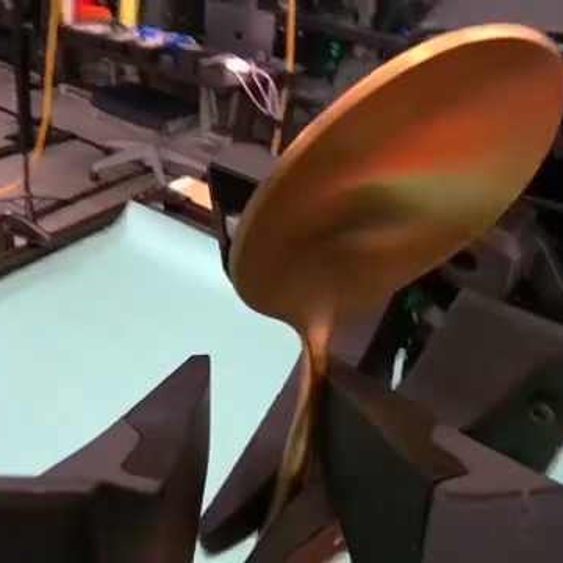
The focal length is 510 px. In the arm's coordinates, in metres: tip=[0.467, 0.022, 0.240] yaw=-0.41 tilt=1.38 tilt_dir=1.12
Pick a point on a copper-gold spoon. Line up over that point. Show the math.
Copper-gold spoon: at (394, 172)
Going straight down, the gripper lands at: (259, 374)
Error right in the image ≈ 0.013 m
Error up in the image ≈ 0.002 m
Image right, in the arm's axes = (cos(yaw), sin(yaw)) = (cos(-0.41), sin(-0.41)) = (0.917, -0.399)
Image up, in the arm's axes = (-sin(yaw), cos(yaw)) = (0.399, 0.917)
Move = error right × image right + error up × image up = 0.013 × (0.917, -0.399) + 0.002 × (0.399, 0.917) = (0.013, -0.003) m
Goal = tip + move = (0.467, 0.022) + (0.013, -0.003) = (0.480, 0.019) m
Distance to move = √(0.013² + (-0.003)²) = 0.013 m
Lined up already (within 0.02 m)? 0.013 < 0.02, so yes
